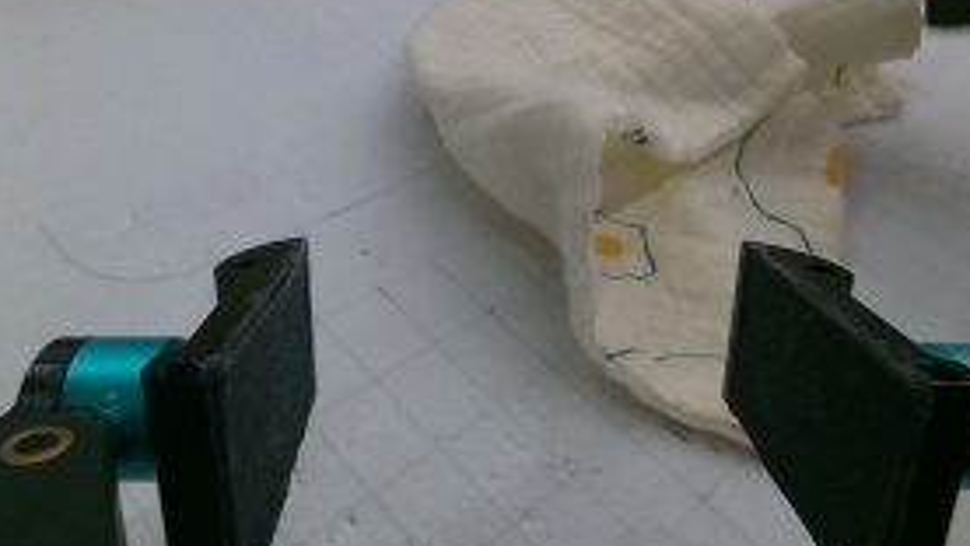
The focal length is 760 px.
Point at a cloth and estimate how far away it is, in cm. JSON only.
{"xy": [642, 96], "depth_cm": 24.8}
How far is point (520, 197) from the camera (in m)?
0.219
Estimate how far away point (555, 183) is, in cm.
20.6
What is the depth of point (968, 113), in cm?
34.2
